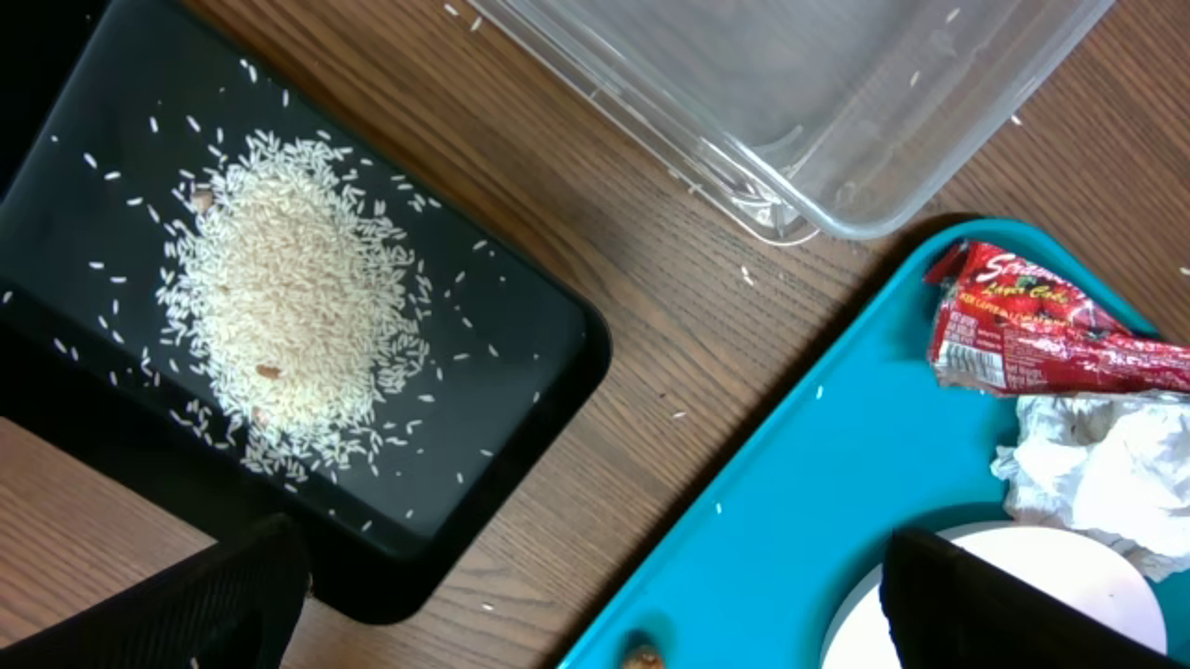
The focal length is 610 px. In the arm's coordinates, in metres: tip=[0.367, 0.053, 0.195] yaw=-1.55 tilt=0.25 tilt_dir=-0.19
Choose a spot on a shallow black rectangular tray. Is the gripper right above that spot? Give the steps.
Shallow black rectangular tray: at (158, 71)
Going straight down, the gripper lands at: (573, 320)
Error right in the picture ≈ -0.178 m
Error up in the picture ≈ 0.108 m
Picture right, in the arm's axes = (cos(yaw), sin(yaw)) = (cos(-1.55), sin(-1.55)) = (0.021, -1.000)
Picture up, in the arm's axes = (-sin(yaw), cos(yaw)) = (1.000, 0.021)
Move = error right · picture right + error up · picture up = -0.178 · (0.021, -1.000) + 0.108 · (1.000, 0.021) = (0.104, 0.180) m
Goal = tip + move = (0.367, 0.053) + (0.104, 0.180) = (0.471, 0.233) m
Distance to move = √(0.104² + 0.180²) = 0.208 m
Lined up (within 0.02 m)? 0.208 ≥ 0.02, so no
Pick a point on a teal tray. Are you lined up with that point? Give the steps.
Teal tray: at (861, 463)
Going straight down, the gripper lands at: (573, 320)
Error right in the picture ≈ 0.149 m
Error up in the picture ≈ -0.075 m
Picture right, in the arm's axes = (cos(yaw), sin(yaw)) = (cos(-1.55), sin(-1.55)) = (0.021, -1.000)
Picture up, in the arm's axes = (-sin(yaw), cos(yaw)) = (1.000, 0.021)
Move = error right · picture right + error up · picture up = 0.149 · (0.021, -1.000) + (-0.075) · (1.000, 0.021) = (-0.072, -0.151) m
Goal = tip + move = (0.367, 0.053) + (-0.072, -0.151) = (0.295, -0.098) m
Distance to move = √((-0.072)² + (-0.151)²) = 0.167 m
Lined up (within 0.02 m)? 0.167 ≥ 0.02, so no
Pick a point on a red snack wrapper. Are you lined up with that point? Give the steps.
Red snack wrapper: at (1027, 341)
Going straight down, the gripper lands at: (573, 320)
Error right in the picture ≈ 0.211 m
Error up in the picture ≈ -0.005 m
Picture right, in the arm's axes = (cos(yaw), sin(yaw)) = (cos(-1.55), sin(-1.55)) = (0.021, -1.000)
Picture up, in the arm's axes = (-sin(yaw), cos(yaw)) = (1.000, 0.021)
Move = error right · picture right + error up · picture up = 0.211 · (0.021, -1.000) + (-0.005) · (1.000, 0.021) = (-0.001, -0.211) m
Goal = tip + move = (0.367, 0.053) + (-0.001, -0.211) = (0.366, -0.158) m
Distance to move = √((-0.001)² + (-0.211)²) = 0.211 m
Lined up (within 0.02 m)? 0.211 ≥ 0.02, so no
